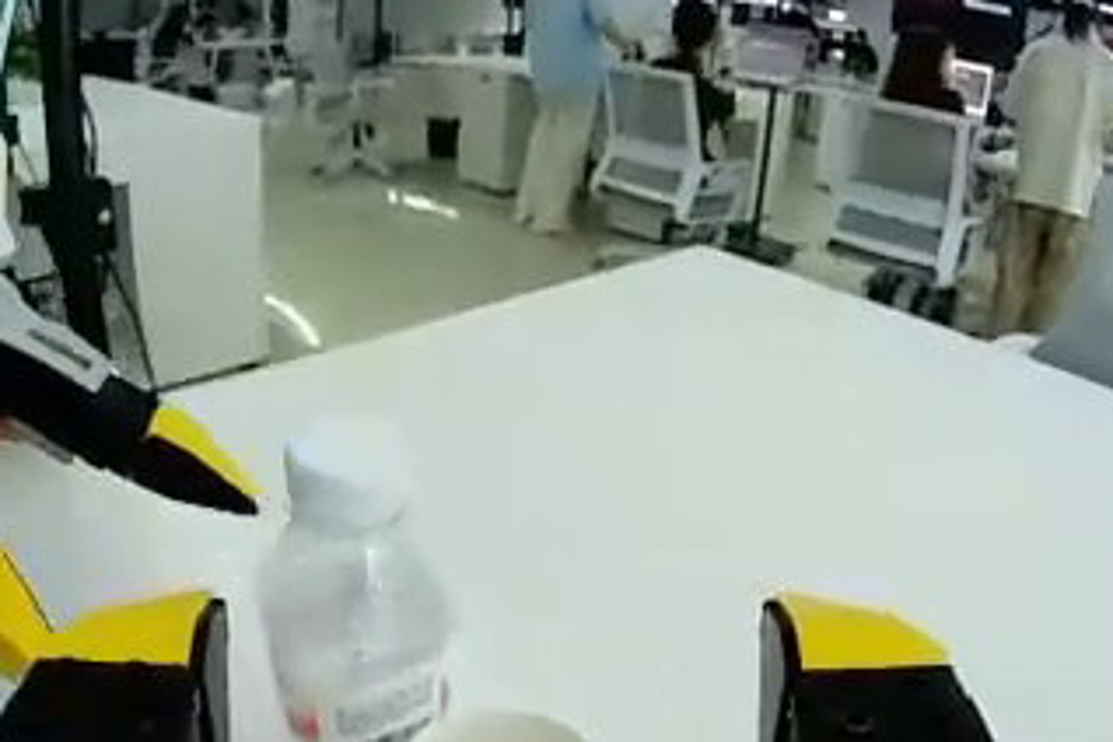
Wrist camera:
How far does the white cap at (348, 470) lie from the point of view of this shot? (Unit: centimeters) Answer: Approximately 17.9 centimetres.
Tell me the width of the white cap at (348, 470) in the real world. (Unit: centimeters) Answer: 3.1 centimetres or so.
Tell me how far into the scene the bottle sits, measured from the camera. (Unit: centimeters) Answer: Roughly 18.3 centimetres from the viewpoint.
